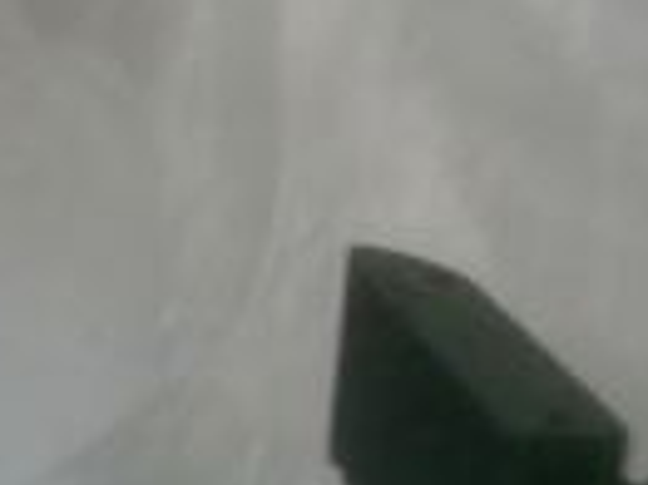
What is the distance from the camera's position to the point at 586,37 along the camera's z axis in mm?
211

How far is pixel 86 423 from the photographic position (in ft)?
0.568

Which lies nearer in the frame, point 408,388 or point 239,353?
point 408,388

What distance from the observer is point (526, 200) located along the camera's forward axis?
0.194 m

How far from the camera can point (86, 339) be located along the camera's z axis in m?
0.181

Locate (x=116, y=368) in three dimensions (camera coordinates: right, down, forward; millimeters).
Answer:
(-35, 21, 178)

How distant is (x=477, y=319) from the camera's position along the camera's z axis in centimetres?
9.4

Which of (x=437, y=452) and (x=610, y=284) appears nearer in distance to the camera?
(x=437, y=452)

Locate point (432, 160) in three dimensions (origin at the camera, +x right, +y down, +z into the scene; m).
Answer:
(0.018, -0.014, 0.198)

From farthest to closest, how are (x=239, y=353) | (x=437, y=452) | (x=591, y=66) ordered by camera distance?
(x=591, y=66)
(x=239, y=353)
(x=437, y=452)

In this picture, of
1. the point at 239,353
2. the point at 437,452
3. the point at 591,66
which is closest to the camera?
the point at 437,452

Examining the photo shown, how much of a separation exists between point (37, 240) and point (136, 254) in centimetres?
1.9

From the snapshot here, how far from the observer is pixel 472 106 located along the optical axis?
0.204 metres

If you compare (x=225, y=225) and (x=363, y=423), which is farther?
(x=225, y=225)

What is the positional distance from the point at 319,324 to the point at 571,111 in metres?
0.059

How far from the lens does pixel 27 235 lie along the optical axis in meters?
0.190

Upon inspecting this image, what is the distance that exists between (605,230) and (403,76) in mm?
45

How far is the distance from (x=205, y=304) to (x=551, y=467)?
0.372ft

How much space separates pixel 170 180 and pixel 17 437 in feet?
0.180

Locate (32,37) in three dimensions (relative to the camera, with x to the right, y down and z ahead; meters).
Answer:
(-0.059, -0.042, 0.213)

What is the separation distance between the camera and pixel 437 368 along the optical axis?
86 mm

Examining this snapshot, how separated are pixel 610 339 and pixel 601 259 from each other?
0.014m

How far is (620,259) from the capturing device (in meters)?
0.189
